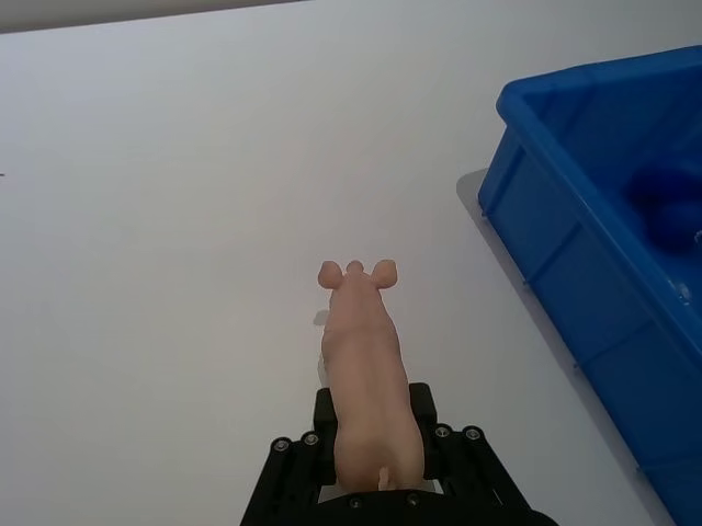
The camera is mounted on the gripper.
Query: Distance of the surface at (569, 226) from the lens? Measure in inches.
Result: About 7 in.
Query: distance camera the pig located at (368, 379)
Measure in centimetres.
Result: About 15 cm.
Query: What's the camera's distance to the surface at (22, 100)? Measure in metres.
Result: About 0.25 m.
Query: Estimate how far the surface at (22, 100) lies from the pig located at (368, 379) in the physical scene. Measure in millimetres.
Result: About 265 mm.
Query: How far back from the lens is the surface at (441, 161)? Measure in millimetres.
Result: About 263 mm.
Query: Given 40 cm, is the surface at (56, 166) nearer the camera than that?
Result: Yes.
